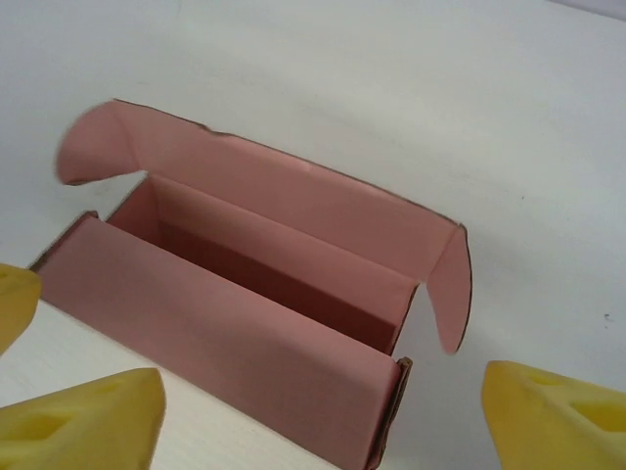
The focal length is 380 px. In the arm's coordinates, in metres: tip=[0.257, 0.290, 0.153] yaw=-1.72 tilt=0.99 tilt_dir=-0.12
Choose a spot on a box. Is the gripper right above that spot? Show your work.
Box: pixel (216, 328)
Going straight down, the gripper lands at: (323, 400)
Offset right in the picture ≈ -0.038 m
Offset up in the picture ≈ 0.025 m
Picture right, in the arm's axes = (cos(yaw), sin(yaw)) = (cos(-1.72), sin(-1.72)) = (-0.149, -0.989)
Picture up, in the arm's axes = (-sin(yaw), cos(yaw)) = (0.989, -0.149)
Move = offset right × picture right + offset up × picture up = -0.038 × (-0.149, -0.989) + 0.025 × (0.989, -0.149) = (0.030, 0.034) m
Target = tip + move = (0.257, 0.290) + (0.030, 0.034) = (0.287, 0.324) m
Distance to move = √(0.030² + 0.034²) = 0.045 m
Lined up (within 0.02 m)? 0.045 ≥ 0.02, so no
